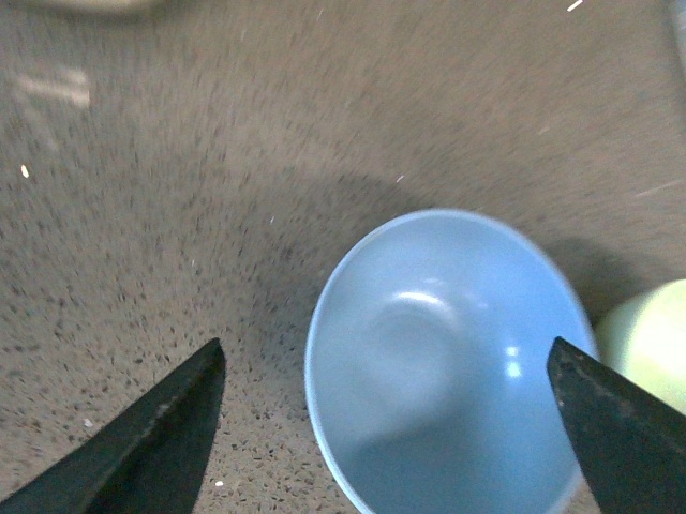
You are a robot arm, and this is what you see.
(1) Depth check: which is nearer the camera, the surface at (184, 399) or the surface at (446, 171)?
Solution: Looking at the surface at (184, 399) and the surface at (446, 171), the camera sits closer to the surface at (184, 399).
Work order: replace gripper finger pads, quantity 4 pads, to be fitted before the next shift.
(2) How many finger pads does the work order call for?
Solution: The work order calls for 4 pads.
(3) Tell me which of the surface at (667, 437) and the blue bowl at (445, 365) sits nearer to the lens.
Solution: Between the surface at (667, 437) and the blue bowl at (445, 365), the one that comes first in depth is the surface at (667, 437).
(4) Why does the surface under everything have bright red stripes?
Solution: The surface has no red stripes; it is greyish brown with pale speckles.
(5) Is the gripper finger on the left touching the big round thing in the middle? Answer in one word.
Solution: No
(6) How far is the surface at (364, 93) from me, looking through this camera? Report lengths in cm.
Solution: Along the camera's viewing axis, the surface at (364, 93) is 30.9 centimetres out.
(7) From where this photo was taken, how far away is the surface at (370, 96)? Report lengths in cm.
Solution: The distance between the lens and the surface at (370, 96) is 31.0 centimetres.
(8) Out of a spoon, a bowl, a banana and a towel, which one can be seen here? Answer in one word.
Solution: Bowl
